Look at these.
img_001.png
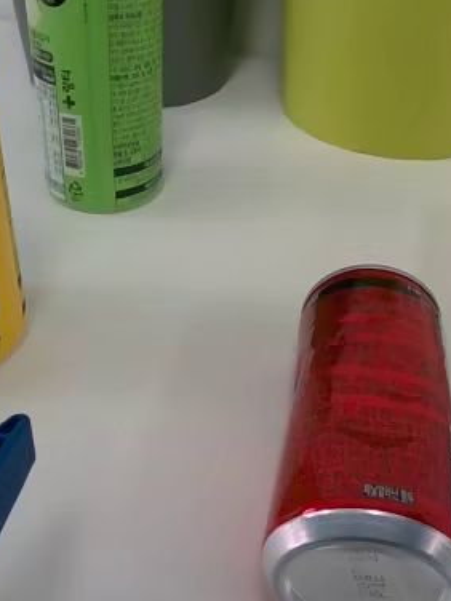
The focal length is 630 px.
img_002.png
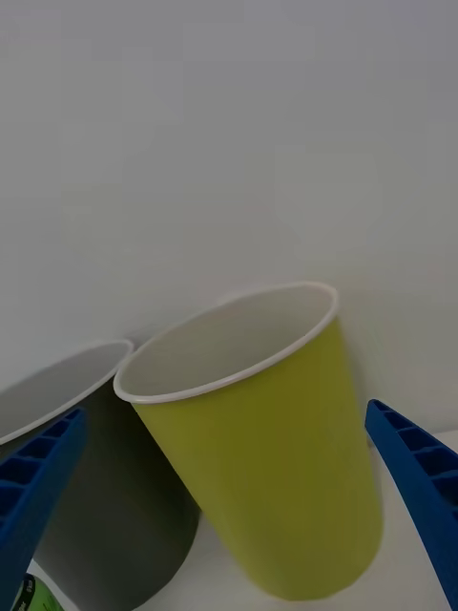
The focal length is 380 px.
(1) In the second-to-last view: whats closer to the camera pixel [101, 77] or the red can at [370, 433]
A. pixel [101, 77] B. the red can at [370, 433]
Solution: B. the red can at [370, 433]
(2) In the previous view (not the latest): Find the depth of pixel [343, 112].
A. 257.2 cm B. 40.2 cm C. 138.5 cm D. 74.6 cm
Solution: B. 40.2 cm
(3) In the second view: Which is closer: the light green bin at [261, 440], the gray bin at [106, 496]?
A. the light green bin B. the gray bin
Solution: A. the light green bin
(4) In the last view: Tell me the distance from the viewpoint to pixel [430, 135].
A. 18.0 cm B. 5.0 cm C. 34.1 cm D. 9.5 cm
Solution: C. 34.1 cm
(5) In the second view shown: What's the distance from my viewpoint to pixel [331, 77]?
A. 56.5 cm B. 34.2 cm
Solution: B. 34.2 cm
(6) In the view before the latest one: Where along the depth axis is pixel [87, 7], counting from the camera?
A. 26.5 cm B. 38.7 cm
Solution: A. 26.5 cm
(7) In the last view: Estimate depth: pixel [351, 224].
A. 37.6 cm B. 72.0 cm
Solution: A. 37.6 cm
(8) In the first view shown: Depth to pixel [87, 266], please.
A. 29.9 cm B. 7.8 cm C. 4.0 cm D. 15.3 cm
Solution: A. 29.9 cm
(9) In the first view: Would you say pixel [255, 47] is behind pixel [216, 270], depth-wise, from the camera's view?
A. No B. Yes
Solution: B. Yes
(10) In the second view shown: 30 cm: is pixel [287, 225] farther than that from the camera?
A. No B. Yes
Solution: B. Yes
